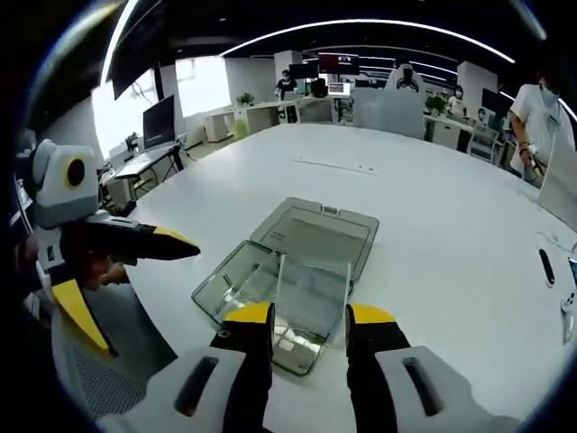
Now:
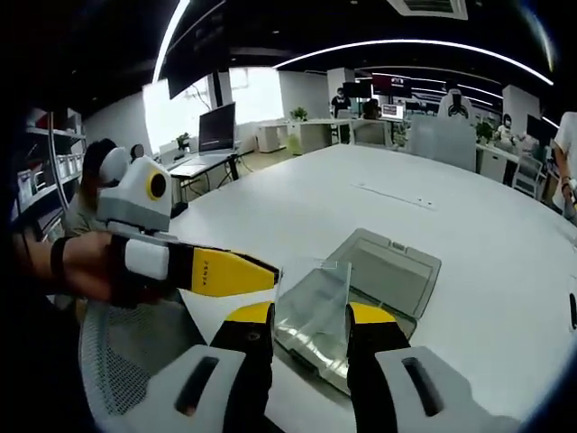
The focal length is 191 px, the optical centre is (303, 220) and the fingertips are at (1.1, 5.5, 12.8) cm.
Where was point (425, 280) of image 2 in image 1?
[363, 242]
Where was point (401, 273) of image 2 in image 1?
[336, 237]
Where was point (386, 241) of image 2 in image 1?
[317, 206]
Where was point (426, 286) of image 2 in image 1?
[364, 247]
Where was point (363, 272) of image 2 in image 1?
[295, 239]
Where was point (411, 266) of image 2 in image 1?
[347, 229]
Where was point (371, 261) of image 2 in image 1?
[304, 228]
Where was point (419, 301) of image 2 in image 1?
[356, 262]
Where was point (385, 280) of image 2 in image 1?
[318, 244]
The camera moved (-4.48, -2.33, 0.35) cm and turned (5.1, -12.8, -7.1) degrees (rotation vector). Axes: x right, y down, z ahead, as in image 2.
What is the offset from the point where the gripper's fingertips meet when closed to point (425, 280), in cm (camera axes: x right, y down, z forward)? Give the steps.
In image 1: (363, 242)
Lens distortion: too large to triangulate
Depth ≈ 22.6 cm
Right of the camera ≈ 17.9 cm
Down from the camera ≈ 8.8 cm
Offset = (right, down, depth) − fingertips = (17.9, 8.8, 22.6) − (1.1, 5.5, 12.8) = (16.8, 3.3, 9.8) cm
Between the fingers? no
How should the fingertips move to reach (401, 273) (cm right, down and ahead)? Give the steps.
In image 1: (336, 237)
Lens distortion: too large to triangulate
Depth ≈ 25.3 cm
Right of the camera ≈ 14.9 cm
Down from the camera ≈ 8.0 cm
Offset = (right, down, depth) − fingertips = (14.9, 8.0, 25.3) − (1.1, 5.5, 12.8) = (13.8, 2.5, 12.5) cm
Between the fingers? no
